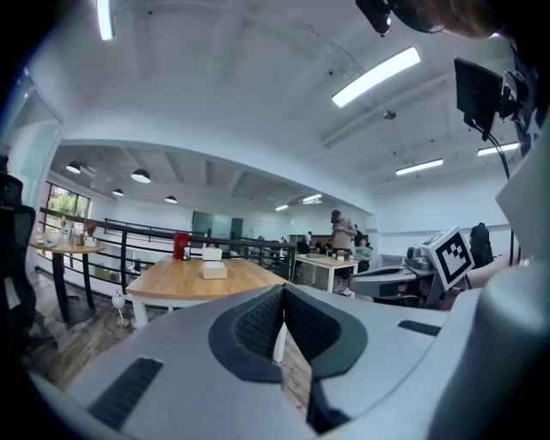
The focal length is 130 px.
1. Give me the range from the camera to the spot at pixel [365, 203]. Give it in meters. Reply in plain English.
3.77 m, roughly.
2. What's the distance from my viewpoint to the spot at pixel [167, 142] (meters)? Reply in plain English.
It's 1.34 m away.
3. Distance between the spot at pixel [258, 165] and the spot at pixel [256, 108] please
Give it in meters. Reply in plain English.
~1.33 m
